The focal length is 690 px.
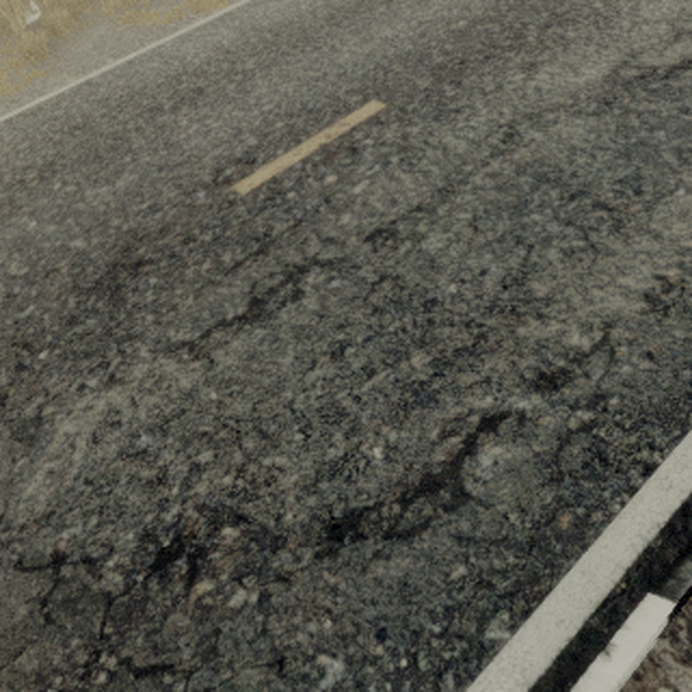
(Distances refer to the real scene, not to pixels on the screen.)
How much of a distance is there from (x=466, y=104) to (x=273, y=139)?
1764 millimetres

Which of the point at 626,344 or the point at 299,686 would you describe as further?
the point at 626,344

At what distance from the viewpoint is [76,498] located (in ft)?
12.7

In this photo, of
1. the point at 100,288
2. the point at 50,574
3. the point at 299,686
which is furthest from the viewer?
the point at 100,288

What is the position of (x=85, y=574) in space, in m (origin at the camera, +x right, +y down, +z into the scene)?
(-1.37, 1.17, 3.61)

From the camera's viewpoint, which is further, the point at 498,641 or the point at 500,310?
the point at 500,310

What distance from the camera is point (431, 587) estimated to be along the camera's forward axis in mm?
3599

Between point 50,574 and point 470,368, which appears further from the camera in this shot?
point 470,368

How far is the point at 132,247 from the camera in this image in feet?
17.4

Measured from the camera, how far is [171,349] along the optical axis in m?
4.56

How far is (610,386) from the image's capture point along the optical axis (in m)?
4.31

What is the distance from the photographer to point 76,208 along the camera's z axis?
573 cm

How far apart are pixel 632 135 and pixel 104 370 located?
451 cm

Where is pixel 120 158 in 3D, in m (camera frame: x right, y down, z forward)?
(-2.17, -1.80, 6.23)

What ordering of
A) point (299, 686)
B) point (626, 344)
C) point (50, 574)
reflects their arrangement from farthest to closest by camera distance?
1. point (626, 344)
2. point (50, 574)
3. point (299, 686)

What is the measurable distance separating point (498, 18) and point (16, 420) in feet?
20.8

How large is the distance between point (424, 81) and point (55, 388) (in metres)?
4.52

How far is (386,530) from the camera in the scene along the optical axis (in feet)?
12.3

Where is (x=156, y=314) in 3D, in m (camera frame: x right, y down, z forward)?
(-1.35, -0.23, 4.78)

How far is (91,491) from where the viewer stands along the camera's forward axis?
12.8ft

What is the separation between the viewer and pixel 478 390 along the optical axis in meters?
4.30

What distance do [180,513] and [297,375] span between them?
110cm

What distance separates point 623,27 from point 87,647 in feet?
23.2
